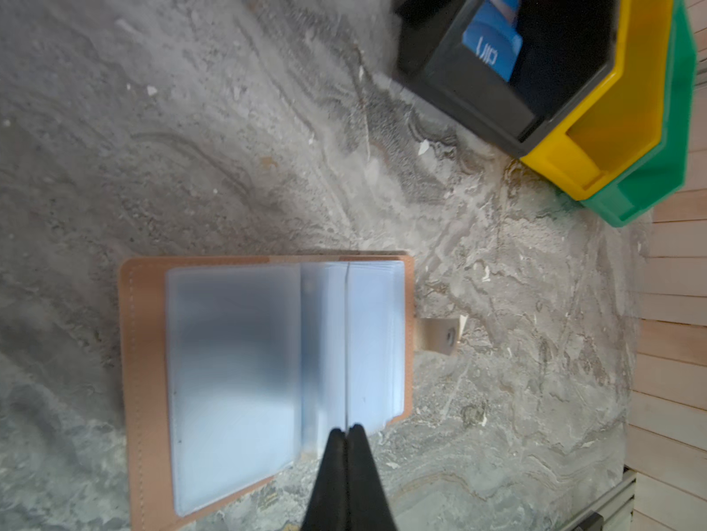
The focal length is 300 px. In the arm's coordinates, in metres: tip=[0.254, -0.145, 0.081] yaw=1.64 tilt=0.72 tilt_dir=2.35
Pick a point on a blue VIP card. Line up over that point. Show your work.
Blue VIP card: at (491, 37)
Where the gripper would land: (275, 387)
Error right in the image: about 0.150 m
Error up in the image: about 0.199 m
Image right, in the arm's axes = (cos(yaw), sin(yaw)) = (cos(1.64), sin(1.64)) = (-0.069, 0.998)
Image up, in the arm's axes = (-sin(yaw), cos(yaw)) = (-0.998, -0.069)
Move = error right * image right + error up * image up = 0.150 * (-0.069, 0.998) + 0.199 * (-0.998, -0.069) = (-0.209, 0.136) m
New position = tip + move = (0.254, -0.145) + (-0.209, 0.136) = (0.045, -0.009) m
Distance to move = sqrt((-0.209)^2 + 0.136^2) = 0.249 m
Lined up already (within 0.02 m)? 0.249 >= 0.02, so no
